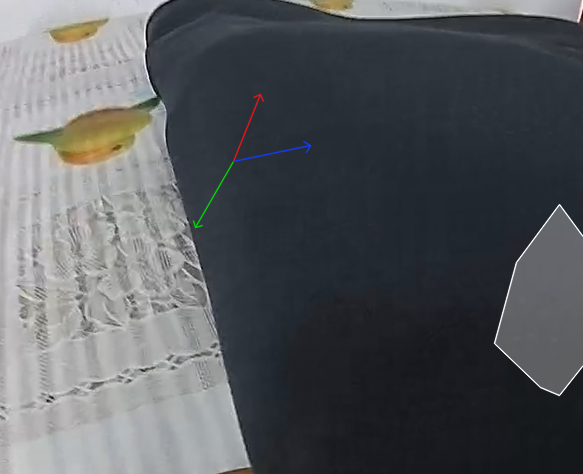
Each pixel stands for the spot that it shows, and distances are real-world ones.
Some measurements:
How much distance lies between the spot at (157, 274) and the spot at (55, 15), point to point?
37.6 cm.

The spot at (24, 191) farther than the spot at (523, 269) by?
11.9 cm.

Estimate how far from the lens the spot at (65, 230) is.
19.9 cm.

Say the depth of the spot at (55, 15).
43.3 cm.

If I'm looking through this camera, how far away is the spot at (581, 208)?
11.8 cm.

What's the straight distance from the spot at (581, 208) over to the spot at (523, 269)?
3.0 cm.

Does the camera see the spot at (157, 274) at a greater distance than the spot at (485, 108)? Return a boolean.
True

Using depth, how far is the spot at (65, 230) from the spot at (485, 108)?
15.5 cm.

